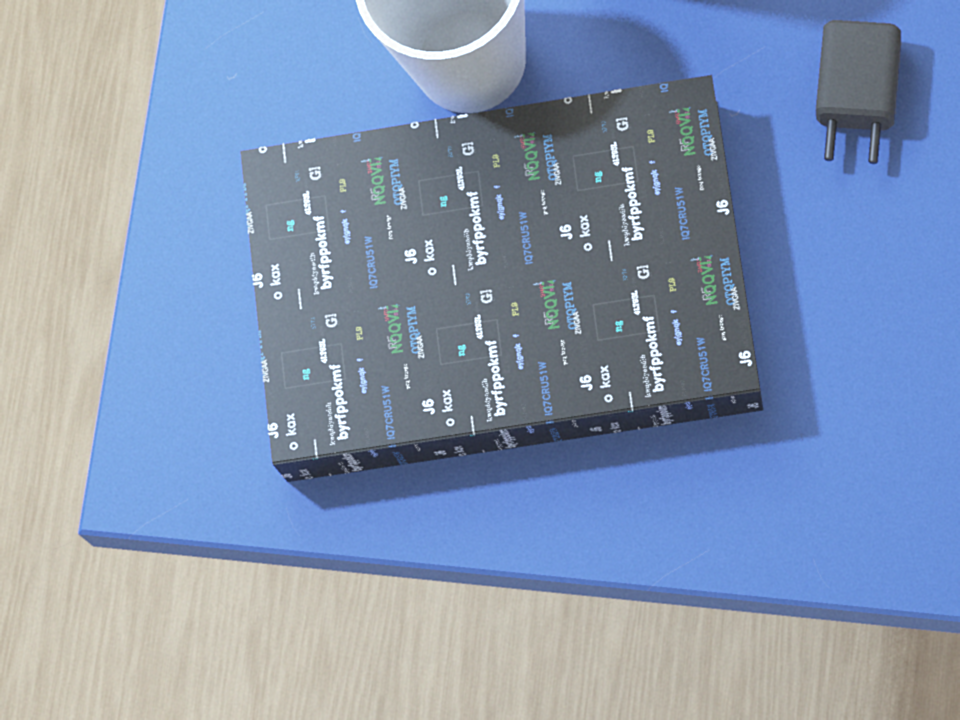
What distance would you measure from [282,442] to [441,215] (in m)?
0.119

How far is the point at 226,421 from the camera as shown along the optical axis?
134.6cm

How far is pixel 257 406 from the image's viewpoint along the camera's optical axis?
1.345 meters

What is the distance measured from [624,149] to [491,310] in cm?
9.0

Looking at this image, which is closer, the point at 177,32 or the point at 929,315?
the point at 929,315

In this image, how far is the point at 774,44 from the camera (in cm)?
135.8

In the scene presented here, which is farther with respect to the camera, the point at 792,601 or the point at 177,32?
the point at 177,32

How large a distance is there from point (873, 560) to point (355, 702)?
34.71 inches

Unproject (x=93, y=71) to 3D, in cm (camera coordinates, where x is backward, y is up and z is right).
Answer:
(-227.7, 21.3, -28.6)

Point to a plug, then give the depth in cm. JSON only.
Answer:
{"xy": [858, 80], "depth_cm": 132.5}

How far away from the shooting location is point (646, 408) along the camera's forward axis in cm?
128.8

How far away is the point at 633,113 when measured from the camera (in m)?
1.323

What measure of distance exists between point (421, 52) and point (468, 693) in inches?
35.70

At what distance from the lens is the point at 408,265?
4.326 feet

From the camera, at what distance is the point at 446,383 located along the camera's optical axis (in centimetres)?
130.2

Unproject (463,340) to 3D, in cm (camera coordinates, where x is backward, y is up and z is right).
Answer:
(-130.6, 0.8, -0.7)

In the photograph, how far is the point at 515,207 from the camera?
1.319 meters
